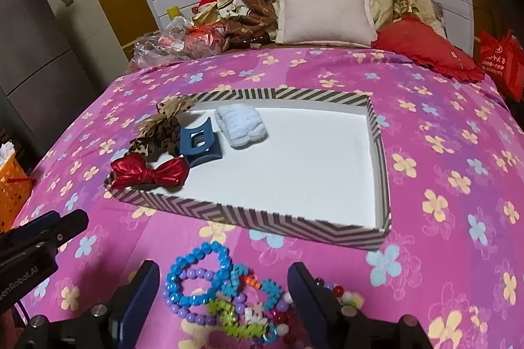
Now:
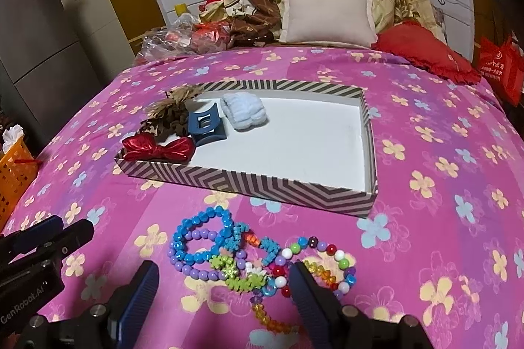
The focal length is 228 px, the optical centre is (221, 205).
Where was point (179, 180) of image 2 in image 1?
[171, 210]
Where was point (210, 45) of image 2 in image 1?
[204, 49]
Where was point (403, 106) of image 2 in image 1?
[411, 113]
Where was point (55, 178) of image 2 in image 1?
[48, 199]
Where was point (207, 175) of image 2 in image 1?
[201, 207]
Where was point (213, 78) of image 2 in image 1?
[207, 86]
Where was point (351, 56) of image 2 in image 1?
[352, 57]
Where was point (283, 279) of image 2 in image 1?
[285, 326]
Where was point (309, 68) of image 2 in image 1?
[310, 71]
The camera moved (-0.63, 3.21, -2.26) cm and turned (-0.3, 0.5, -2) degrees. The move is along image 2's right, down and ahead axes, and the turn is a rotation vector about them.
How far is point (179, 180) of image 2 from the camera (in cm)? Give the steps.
In image 1: (171, 210)
Lens distortion: small
With the camera's turn undone = (171, 210) rotated by (0.3, -0.5, 2) degrees = (169, 207)
Disparity in y = 207 - 180 = 27 px
Pixels from centre = 207 - 205 = 2 px
Depth = (focal length × move down - pixels from centre × move ahead) / disparity = (228 × 3.21 - 2 × (-2.26)) / 27 = (731.88 - (-4.52)) / 27 = 736.4 / 27 = 27.3 cm
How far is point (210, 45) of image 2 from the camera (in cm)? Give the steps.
In image 1: (204, 49)
Lens distortion: too large to triangulate
Depth ≈ 75.7 cm
